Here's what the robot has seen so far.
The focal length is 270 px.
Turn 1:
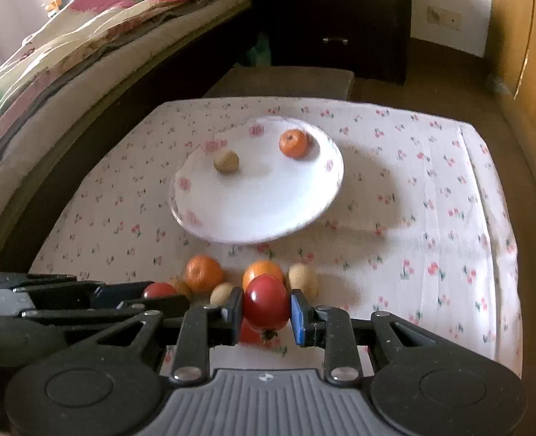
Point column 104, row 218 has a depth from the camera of 31 centimeters.
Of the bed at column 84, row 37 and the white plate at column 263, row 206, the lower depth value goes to the white plate.
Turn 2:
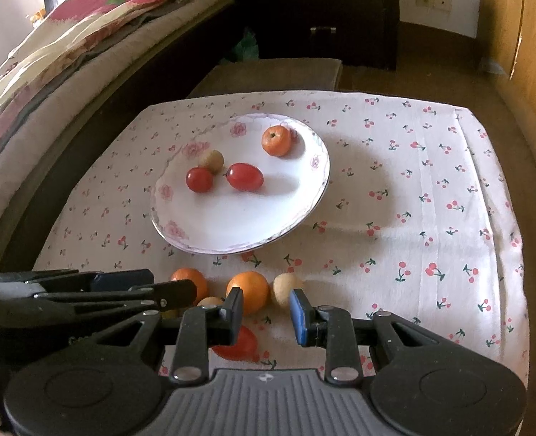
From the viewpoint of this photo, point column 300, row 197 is 25 centimeters away.
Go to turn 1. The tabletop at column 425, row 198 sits 25 centimeters from the camera.
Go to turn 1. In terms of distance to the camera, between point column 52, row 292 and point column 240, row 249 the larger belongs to point column 240, row 249.
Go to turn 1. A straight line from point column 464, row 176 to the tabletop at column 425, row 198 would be 8 centimeters long.
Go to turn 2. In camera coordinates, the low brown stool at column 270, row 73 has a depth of 45 centimeters.
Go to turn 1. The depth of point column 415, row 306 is 19 centimeters.
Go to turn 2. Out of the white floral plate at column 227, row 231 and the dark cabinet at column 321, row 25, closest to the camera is the white floral plate.
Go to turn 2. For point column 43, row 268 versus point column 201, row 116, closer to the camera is point column 43, row 268.
